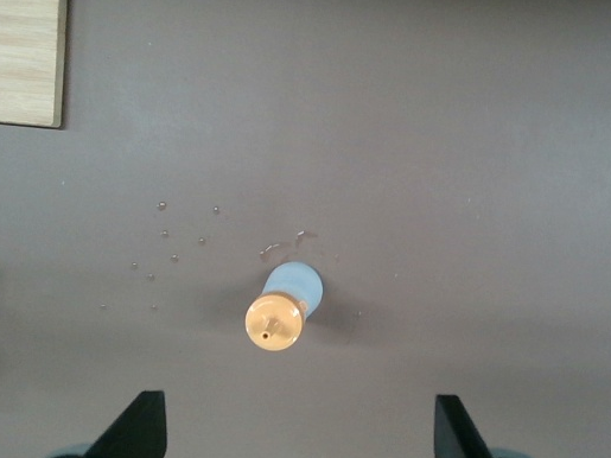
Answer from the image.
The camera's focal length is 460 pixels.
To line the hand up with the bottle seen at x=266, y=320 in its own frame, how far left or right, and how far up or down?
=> 4.9 cm left, 4.7 cm down
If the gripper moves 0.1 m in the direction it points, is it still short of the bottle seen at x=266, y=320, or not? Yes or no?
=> yes
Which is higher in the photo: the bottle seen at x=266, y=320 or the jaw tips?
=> the bottle seen at x=266, y=320
